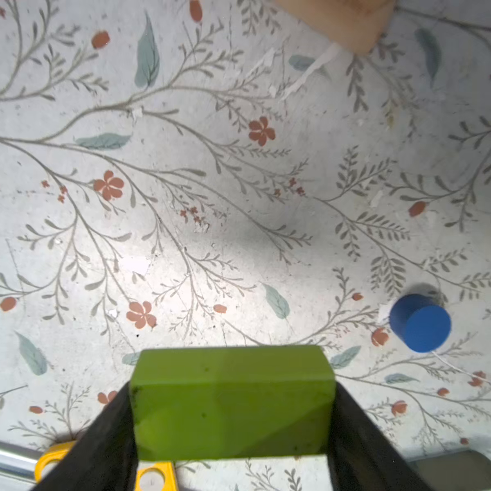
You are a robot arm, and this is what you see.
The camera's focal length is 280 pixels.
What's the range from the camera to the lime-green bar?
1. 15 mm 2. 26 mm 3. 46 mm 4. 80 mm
4
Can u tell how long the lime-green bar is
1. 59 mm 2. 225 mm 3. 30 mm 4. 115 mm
1
